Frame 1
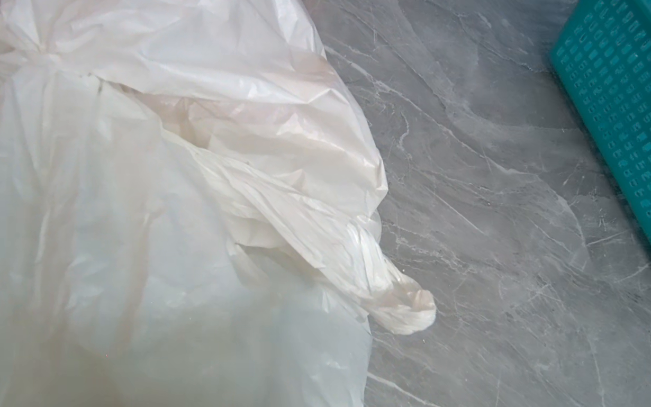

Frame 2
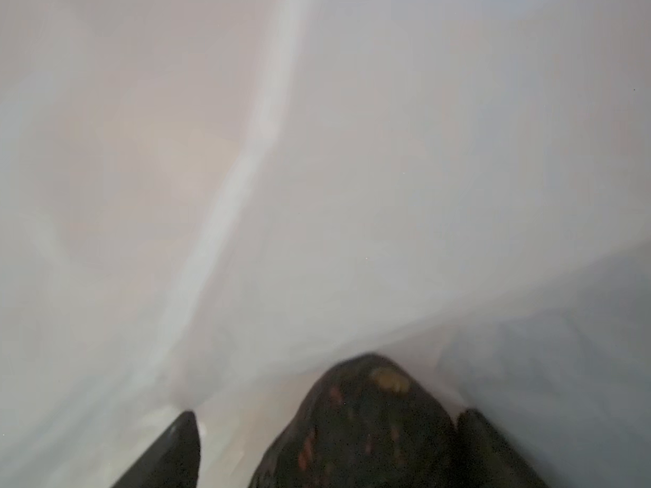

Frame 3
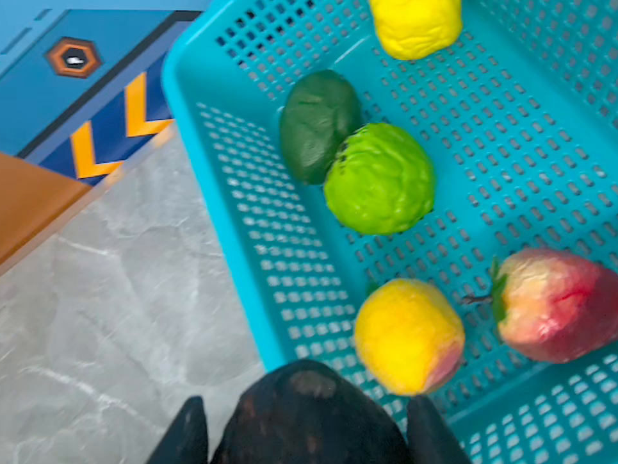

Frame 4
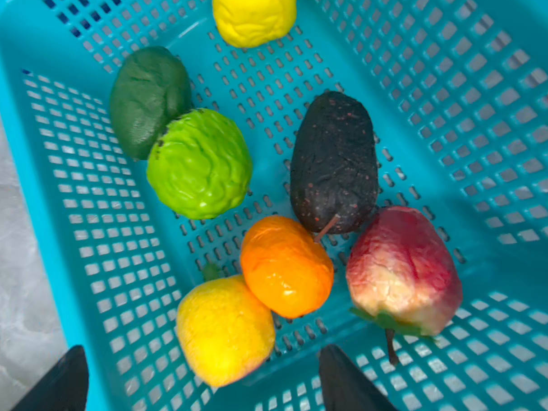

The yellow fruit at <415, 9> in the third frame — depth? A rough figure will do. Approximately 0.29 meters.
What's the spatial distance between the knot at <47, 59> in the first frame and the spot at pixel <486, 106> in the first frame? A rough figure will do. Roughly 0.38 meters in a straight line.
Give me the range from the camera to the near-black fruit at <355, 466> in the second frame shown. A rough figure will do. I'd estimate 0.08 meters.
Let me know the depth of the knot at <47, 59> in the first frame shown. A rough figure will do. I'd estimate 0.13 meters.
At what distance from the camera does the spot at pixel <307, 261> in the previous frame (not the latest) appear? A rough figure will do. I'd estimate 0.31 meters.
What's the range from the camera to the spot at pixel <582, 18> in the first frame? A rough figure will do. That's 0.38 meters.
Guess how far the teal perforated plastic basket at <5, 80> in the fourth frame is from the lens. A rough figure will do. The teal perforated plastic basket at <5, 80> in the fourth frame sits about 0.16 meters away.
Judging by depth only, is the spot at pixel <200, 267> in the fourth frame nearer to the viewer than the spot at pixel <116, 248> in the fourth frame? no
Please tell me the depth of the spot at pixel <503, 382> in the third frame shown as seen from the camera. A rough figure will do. 0.28 meters.
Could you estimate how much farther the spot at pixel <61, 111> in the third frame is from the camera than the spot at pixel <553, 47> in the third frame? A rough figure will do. It's 0.16 meters deeper.
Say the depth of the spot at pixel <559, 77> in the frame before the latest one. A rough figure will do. Roughly 0.28 meters from the viewpoint.
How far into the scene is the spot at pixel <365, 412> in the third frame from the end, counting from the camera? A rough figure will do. It's roughly 0.08 meters from the lens.
